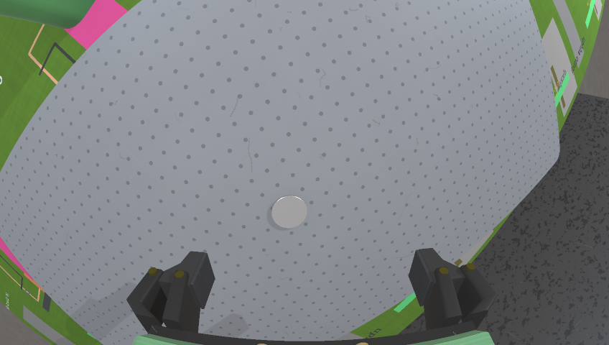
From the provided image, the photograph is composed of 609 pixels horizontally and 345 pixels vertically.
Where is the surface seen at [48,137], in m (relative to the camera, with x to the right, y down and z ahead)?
(-0.175, -0.024, 0.122)

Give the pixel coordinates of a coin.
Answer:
(289,211)

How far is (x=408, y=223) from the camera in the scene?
0.192 m

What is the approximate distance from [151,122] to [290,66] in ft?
0.285

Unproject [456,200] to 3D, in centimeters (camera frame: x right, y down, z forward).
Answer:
(12.5, 2.3, 19.6)

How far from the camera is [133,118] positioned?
0.440ft

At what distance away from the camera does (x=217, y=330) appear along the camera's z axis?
0.635 ft

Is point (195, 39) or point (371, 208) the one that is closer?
point (195, 39)

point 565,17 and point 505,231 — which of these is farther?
point 505,231

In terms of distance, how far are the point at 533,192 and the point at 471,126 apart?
0.503 m

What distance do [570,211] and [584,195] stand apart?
51 millimetres

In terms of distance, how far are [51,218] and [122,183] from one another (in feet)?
0.272

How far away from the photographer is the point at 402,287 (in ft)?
0.705

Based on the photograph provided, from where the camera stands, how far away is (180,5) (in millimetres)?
120

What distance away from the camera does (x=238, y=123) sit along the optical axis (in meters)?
0.148

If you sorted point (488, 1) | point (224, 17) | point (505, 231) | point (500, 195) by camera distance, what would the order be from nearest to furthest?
1. point (224, 17)
2. point (488, 1)
3. point (500, 195)
4. point (505, 231)

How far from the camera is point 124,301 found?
0.558ft

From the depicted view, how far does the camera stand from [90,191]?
0.140m
